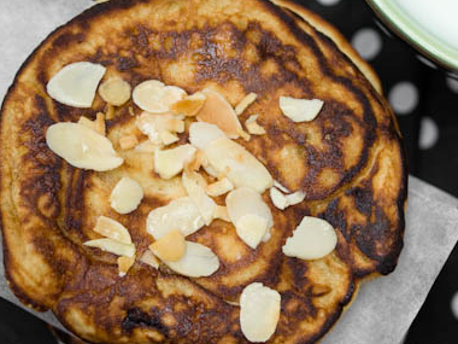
Operator: The toasted almond slice at [82, 147] width?
Robot: 1.1 cm
Operator: In the real world, how long is the toasted almond slice at [82, 147]?
Robot: 2.2 cm
Operator: Estimate, in the real 3D scene, the distance from the pancake at [288, 153] to the toasted almond slice at [82, 147].
A: 3.0 cm
B: 5.5 cm
C: 10.1 cm
Robot: B: 5.5 cm
